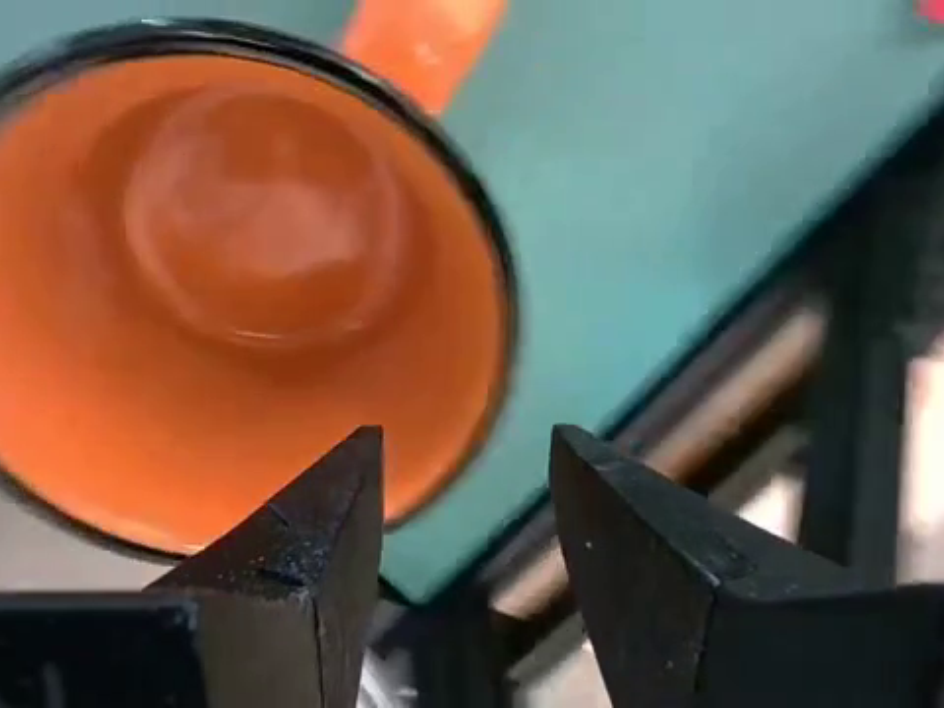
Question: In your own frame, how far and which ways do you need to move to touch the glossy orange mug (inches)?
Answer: Left 2.9 inches, then up 0.4 inches, then forward 3.5 inches.

